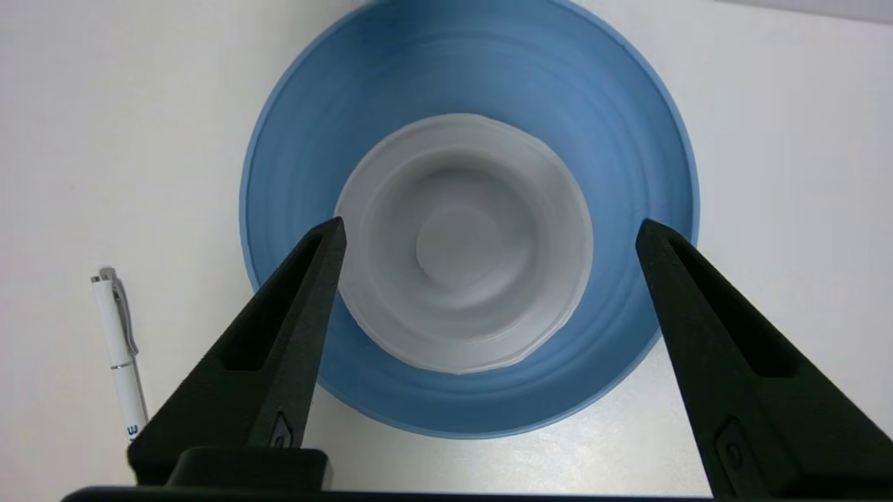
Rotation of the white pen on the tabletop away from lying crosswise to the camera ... 78°
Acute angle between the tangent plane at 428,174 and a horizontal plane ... 34°
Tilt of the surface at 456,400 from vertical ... 73°
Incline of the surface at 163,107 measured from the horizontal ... 0°
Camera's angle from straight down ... 3°
